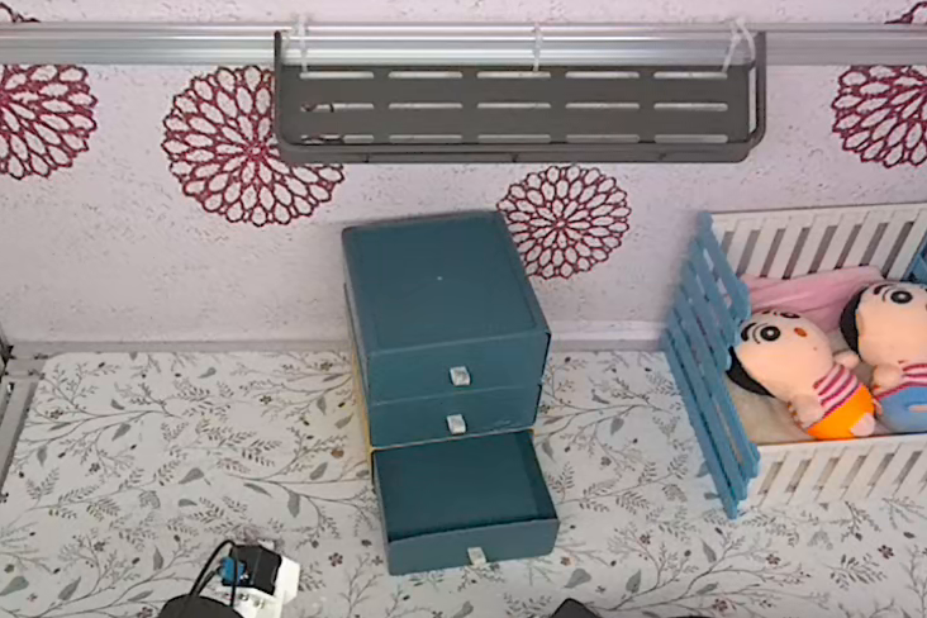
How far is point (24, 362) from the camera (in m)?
1.263
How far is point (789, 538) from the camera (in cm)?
105.5
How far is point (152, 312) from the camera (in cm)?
124.7
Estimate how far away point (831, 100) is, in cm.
102.9
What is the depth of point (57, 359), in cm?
124.4
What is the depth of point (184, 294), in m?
1.221
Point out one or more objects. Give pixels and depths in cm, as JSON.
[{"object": "pink crib blanket", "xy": [825, 294], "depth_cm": 114.8}, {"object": "plush doll orange shorts", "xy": [827, 390], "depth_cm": 104.2}, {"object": "blue white toy crib", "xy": [828, 350], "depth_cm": 105.8}, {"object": "plush doll blue shorts", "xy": [899, 331], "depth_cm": 104.2}]
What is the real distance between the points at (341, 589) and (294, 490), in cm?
14.6
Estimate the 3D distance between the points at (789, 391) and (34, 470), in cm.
87.6
